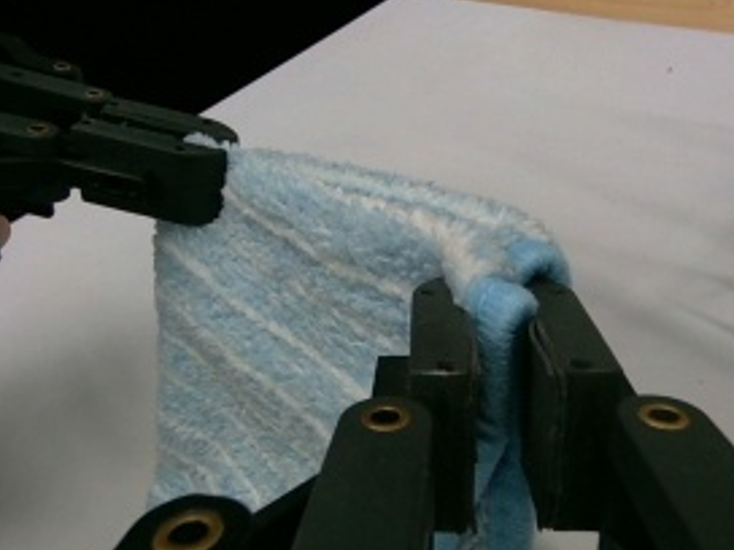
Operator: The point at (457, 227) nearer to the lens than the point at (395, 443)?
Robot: no
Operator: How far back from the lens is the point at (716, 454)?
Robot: It's 57 millimetres away.
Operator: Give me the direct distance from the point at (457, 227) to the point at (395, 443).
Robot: It's about 61 millimetres.
